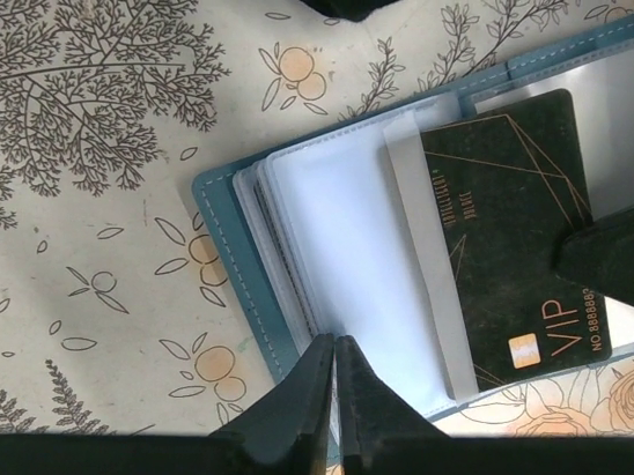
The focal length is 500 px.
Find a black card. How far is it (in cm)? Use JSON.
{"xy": [501, 156], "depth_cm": 13.9}
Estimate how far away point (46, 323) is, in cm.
14.7
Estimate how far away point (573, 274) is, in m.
0.14
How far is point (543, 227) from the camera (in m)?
0.14
